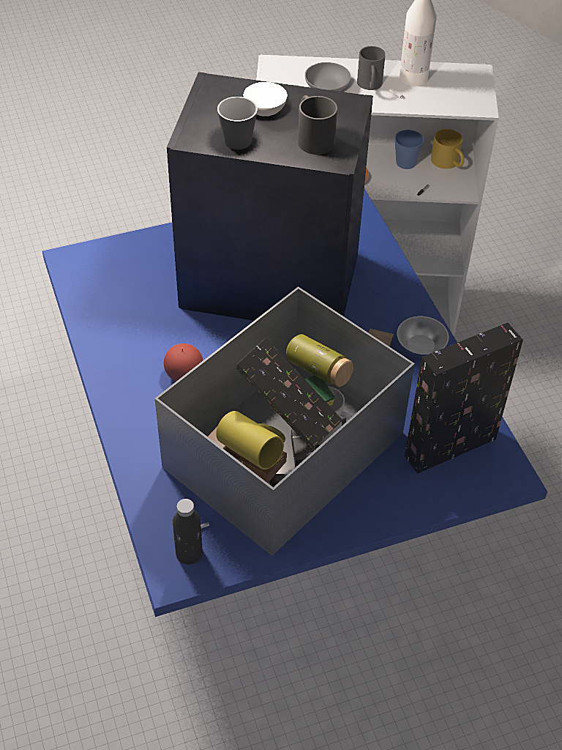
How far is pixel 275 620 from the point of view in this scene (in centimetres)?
289.9

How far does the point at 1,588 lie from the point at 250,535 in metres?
1.072

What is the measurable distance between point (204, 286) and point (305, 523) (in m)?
0.603

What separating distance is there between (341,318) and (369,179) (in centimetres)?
101.4

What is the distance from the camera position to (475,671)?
9.250 feet

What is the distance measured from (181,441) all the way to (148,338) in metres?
0.429

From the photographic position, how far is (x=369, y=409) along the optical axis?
6.909 feet

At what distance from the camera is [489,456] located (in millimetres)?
2293

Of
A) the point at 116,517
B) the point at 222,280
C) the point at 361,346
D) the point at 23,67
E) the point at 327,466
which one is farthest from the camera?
the point at 23,67

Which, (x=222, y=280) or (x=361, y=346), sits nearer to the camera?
(x=361, y=346)

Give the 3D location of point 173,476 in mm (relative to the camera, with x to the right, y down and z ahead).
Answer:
(-214, 202, 2246)

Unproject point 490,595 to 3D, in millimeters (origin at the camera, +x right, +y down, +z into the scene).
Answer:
(551, 578, 2958)

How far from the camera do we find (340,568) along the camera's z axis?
3.001m

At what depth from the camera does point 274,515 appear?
203.4cm

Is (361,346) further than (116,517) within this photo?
No

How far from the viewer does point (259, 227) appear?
230.5cm

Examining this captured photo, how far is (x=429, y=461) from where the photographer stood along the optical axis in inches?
88.53
